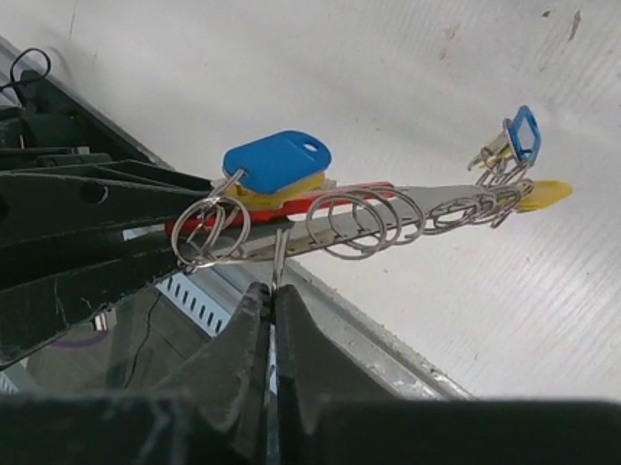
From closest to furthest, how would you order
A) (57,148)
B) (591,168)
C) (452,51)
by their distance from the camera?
(591,168) → (452,51) → (57,148)

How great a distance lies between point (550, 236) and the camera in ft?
1.125

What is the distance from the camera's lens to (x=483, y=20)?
1.090 ft

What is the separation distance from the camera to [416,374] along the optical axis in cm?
41.9

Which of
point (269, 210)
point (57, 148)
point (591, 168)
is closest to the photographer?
point (269, 210)

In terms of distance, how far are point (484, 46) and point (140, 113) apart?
1.006 ft

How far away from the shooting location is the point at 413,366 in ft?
1.374

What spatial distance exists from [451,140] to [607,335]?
148mm

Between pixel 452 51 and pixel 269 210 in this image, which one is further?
pixel 452 51

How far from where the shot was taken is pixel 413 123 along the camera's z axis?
370 mm

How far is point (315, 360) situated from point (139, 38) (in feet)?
1.504

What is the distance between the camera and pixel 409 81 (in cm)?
36.5

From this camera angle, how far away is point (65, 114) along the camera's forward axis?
528 millimetres

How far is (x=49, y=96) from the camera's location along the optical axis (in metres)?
0.552

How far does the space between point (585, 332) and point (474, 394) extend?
0.090m

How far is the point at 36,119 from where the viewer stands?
1.641ft

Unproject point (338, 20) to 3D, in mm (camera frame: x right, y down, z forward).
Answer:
(19, -143, 379)

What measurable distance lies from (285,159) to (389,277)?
9.02 inches

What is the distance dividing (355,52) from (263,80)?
0.262 feet

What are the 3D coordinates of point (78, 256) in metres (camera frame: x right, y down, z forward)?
(-0.080, 0.008, 0.189)

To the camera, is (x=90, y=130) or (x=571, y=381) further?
(x=90, y=130)

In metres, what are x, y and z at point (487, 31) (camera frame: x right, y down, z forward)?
(0.103, -0.118, 0.333)

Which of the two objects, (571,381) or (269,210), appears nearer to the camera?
(269,210)
